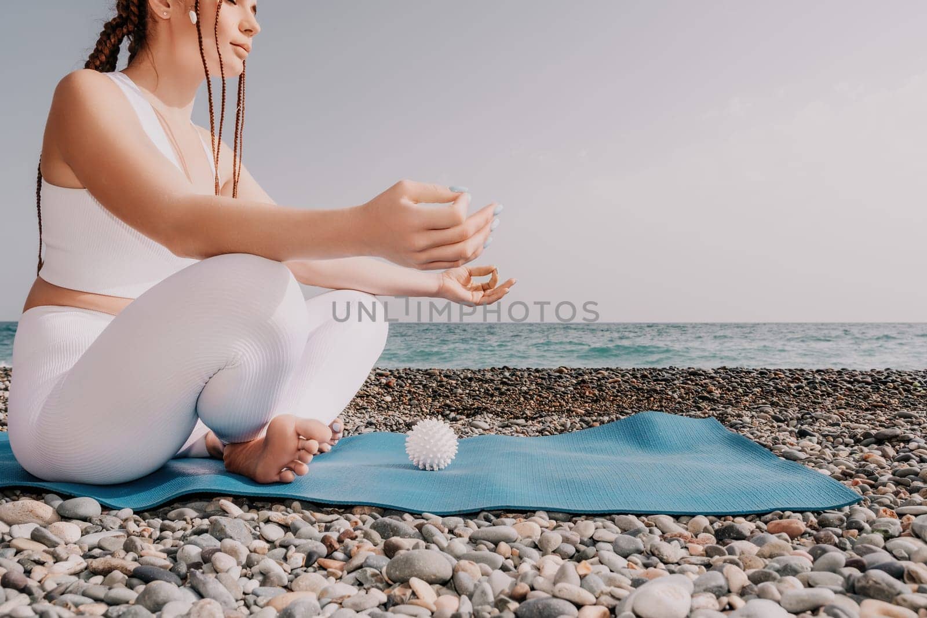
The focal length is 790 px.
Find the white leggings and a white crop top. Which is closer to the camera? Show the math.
White leggings: pixel (183, 370), depth ~ 93.1 cm
White crop top: pixel (102, 233), depth ~ 104.4 cm
Compare the depths: 93.1 < 104.4
Answer: white leggings
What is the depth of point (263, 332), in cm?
92.7
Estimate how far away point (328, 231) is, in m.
0.832
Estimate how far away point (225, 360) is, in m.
0.935
